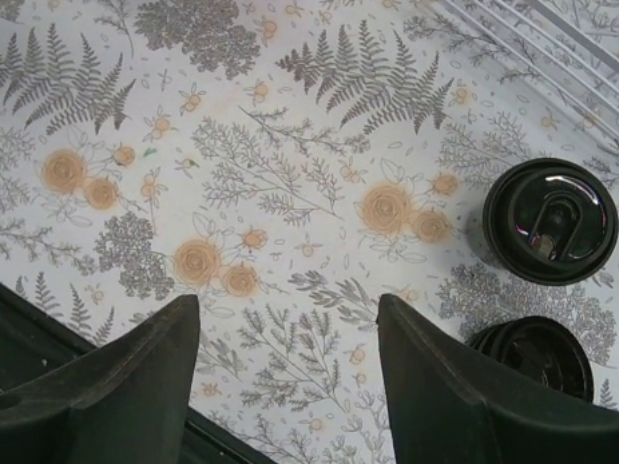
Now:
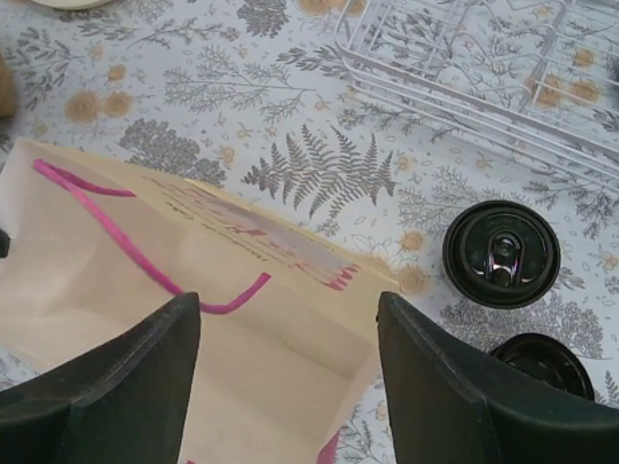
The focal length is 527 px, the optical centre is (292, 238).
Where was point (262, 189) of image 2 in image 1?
[297, 79]
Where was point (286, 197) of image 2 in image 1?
[321, 96]
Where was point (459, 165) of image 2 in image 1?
[522, 116]
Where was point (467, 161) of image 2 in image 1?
[532, 114]
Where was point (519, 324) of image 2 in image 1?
[531, 305]
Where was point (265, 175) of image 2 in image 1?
[304, 65]
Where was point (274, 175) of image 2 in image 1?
[314, 68]
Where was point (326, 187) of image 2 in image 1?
[369, 98]
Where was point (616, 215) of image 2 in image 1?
out of view
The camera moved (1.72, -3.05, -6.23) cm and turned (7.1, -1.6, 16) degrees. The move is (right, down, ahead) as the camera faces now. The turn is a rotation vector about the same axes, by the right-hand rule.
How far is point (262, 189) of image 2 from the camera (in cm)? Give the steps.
Match in image 1: (297, 79)
Lens distortion: small
With the camera's turn undone = (297, 79) rotated by (-7.1, 1.6, -16) degrees = (277, 150)
Shift in y = 150 - 189 = -39 px
Pixels from centre = 150 - 238 = -88 px
Depth = (focal length * move down - pixels from centre * move ahead) / shift = (527 * (-3.05) - (-88) * (-6.23)) / (-39) = (-1607.35 - 548.24) / (-39) = -2155.59 / (-39) = 55.3 cm
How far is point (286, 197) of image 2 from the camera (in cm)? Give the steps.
Match in image 1: (321, 96)
Lens distortion: small
With the camera's turn undone = (321, 96) rotated by (-7.1, 1.6, -16) degrees = (304, 159)
Shift in y = 159 - 197 = -38 px
Pixels from centre = 159 - 238 = -79 px
Depth = (focal length * move down - pixels from centre * move ahead) / shift = (527 * (-3.05) - (-79) * (-6.23)) / (-38) = (-1607.35 - 492.17) / (-38) = -2099.52 / (-38) = 55.3 cm
